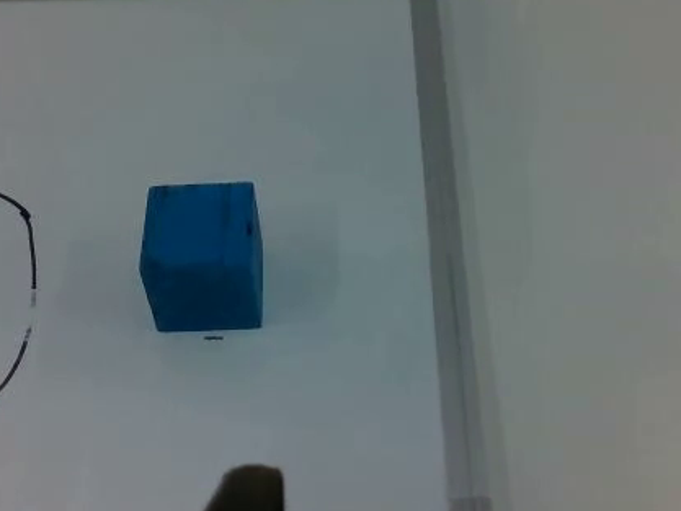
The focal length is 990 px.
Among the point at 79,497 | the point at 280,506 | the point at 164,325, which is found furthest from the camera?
the point at 164,325

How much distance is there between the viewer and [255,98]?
1.862ft

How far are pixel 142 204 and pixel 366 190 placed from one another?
0.383 feet

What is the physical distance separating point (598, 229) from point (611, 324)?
5.8 cm

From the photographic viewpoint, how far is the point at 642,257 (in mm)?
486

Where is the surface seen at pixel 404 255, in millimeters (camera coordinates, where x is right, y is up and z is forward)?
(31, 0, 488)

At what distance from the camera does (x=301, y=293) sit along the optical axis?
475mm

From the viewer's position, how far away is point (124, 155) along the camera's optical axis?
1.776ft

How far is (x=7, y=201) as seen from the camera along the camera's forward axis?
52.3 centimetres

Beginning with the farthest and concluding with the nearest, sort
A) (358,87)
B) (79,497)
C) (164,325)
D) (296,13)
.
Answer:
1. (296,13)
2. (358,87)
3. (164,325)
4. (79,497)

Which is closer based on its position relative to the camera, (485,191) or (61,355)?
(61,355)

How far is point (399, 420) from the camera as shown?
0.427 m

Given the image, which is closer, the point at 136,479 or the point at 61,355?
the point at 136,479

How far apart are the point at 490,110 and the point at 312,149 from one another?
0.104m

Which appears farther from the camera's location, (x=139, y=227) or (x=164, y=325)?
(x=139, y=227)

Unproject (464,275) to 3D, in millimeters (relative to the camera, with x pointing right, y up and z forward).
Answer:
(60, -9, 480)

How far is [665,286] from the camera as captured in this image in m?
0.474

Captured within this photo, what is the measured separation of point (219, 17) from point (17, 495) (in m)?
0.326

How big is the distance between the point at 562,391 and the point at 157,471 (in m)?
0.178

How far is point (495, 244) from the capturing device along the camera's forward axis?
49.5 centimetres

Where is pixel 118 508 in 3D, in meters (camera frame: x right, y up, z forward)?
(-0.091, -0.104, 0.407)

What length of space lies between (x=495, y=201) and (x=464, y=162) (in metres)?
0.032

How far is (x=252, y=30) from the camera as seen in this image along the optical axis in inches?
23.89
